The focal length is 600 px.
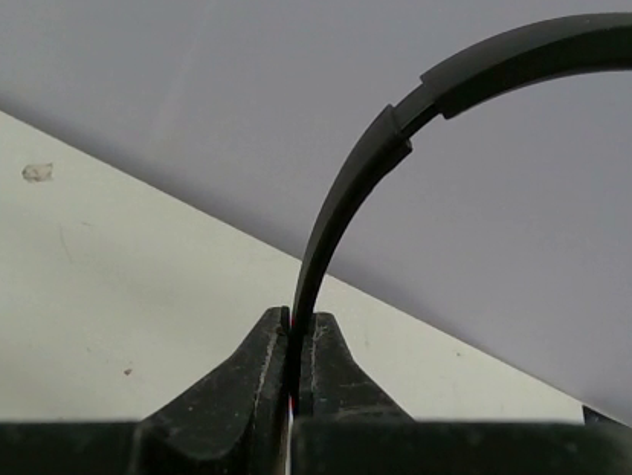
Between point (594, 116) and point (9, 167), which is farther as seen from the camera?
point (9, 167)

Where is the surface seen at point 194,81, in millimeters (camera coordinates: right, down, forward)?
(-111, -142, 554)

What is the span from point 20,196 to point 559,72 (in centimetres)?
55.6

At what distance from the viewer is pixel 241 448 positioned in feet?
0.22

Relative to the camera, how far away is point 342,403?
0.285ft

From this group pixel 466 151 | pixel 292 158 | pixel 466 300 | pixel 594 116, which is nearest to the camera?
pixel 594 116

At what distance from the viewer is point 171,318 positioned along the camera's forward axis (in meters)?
0.56

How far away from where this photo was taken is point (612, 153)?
1.734ft

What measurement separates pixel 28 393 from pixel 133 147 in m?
0.27

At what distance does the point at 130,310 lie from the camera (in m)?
0.55

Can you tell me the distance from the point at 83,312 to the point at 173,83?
8.78 inches

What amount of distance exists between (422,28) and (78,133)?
0.36 meters

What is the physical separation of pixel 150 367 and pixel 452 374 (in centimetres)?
35.5

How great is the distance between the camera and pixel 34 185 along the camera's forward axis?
0.57 m

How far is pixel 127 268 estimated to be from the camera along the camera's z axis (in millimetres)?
572

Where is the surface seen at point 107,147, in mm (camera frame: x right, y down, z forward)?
(-216, -93, 627)

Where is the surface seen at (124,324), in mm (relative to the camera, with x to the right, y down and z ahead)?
(-172, 78, 536)

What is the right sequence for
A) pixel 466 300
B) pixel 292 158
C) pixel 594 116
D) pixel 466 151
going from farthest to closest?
pixel 466 300 > pixel 292 158 > pixel 466 151 > pixel 594 116

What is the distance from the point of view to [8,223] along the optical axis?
53.8 cm

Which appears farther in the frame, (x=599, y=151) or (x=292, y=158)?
(x=292, y=158)

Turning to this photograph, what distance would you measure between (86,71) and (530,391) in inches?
24.68

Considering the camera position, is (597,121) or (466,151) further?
(466,151)

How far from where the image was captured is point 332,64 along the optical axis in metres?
0.52
